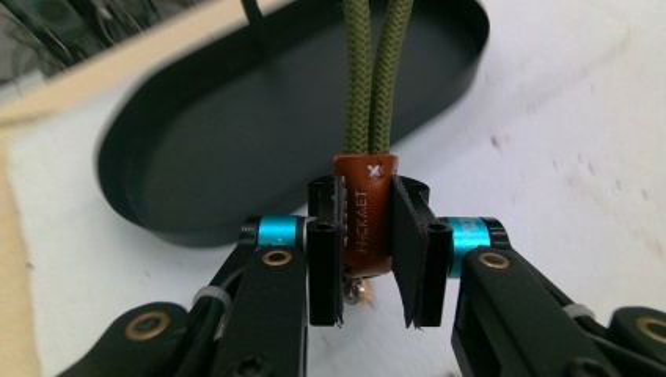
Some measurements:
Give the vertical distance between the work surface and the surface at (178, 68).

2.6 cm.

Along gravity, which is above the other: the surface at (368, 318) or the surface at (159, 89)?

The surface at (159, 89).

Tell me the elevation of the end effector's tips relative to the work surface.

9.5 cm.

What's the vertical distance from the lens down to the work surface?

19.9 cm.

